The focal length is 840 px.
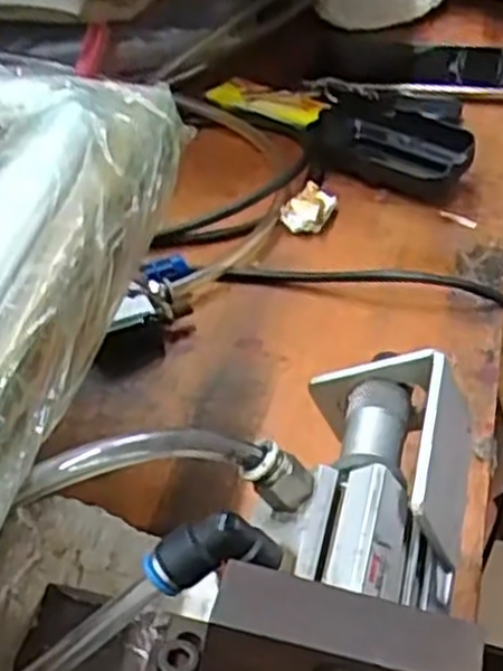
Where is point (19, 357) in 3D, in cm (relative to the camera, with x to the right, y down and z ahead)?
(-6.2, 0.8, 24.5)

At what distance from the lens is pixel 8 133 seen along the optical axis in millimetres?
331

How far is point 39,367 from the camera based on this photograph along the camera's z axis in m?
0.252

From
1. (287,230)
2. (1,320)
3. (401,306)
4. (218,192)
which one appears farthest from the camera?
(218,192)

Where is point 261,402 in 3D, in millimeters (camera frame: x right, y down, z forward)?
(6, 34, 425)

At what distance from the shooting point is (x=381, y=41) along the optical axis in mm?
778

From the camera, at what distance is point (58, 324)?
0.857ft

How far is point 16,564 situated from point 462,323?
0.862 ft

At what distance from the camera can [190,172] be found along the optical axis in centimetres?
62.6

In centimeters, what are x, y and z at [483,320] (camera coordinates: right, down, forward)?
(12.5, -0.8, 45.0)

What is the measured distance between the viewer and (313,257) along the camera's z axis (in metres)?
0.517

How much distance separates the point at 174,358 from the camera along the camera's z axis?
1.508 ft

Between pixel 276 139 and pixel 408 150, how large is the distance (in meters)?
0.096

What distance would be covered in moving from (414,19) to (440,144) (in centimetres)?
24.9

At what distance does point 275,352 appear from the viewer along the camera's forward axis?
0.453 m

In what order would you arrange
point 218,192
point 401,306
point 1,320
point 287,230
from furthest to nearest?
point 218,192, point 287,230, point 401,306, point 1,320

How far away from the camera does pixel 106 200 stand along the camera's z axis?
0.999 ft

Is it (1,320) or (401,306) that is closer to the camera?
(1,320)

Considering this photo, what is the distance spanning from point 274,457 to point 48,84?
18.4cm

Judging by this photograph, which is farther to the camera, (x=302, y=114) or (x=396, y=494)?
(x=302, y=114)

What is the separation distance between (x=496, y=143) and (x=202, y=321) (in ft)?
0.836

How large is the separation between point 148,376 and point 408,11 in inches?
18.72
